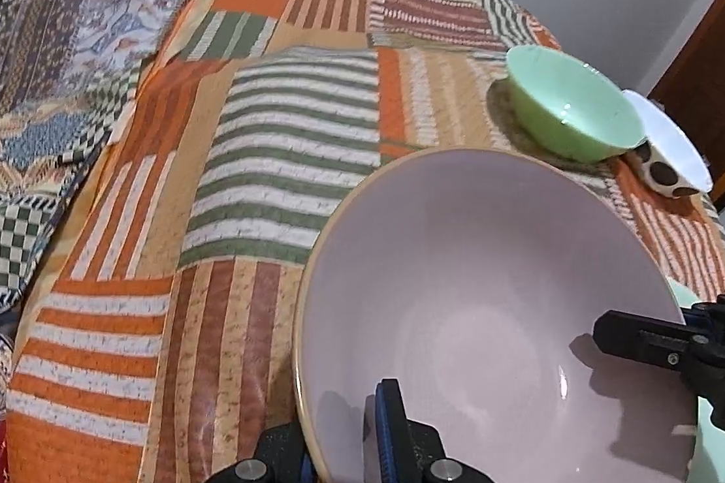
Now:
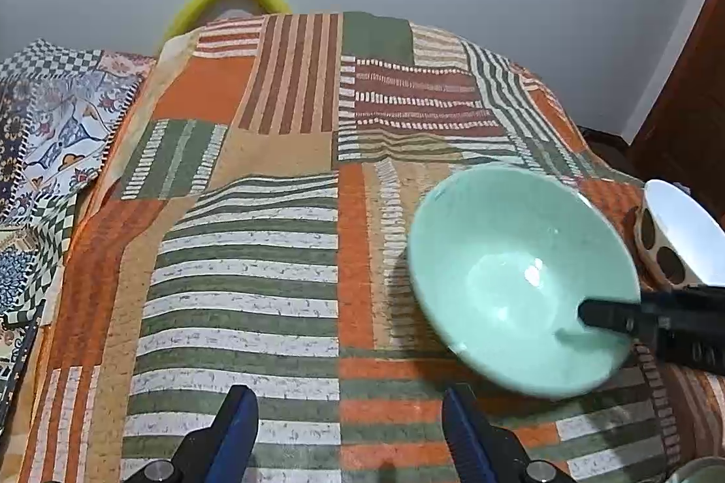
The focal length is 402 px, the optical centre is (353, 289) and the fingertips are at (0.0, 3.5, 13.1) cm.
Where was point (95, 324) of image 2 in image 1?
[170, 128]
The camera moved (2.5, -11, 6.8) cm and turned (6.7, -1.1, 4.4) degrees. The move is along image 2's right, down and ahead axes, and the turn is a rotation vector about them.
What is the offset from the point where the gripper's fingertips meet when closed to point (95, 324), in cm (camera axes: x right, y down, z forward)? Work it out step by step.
In image 1: (170, 128)
Lens distortion: too large to triangulate
Depth by eye ≈ 23.5 cm
Right of the camera ≈ -17.8 cm
Down from the camera ≈ 2.4 cm
From the fingertips = (right, down, depth) − fingertips = (-17.8, 2.4, 23.5) − (0.0, 3.5, 13.1) = (-17.8, -1.1, 10.4) cm
Between the fingers? no
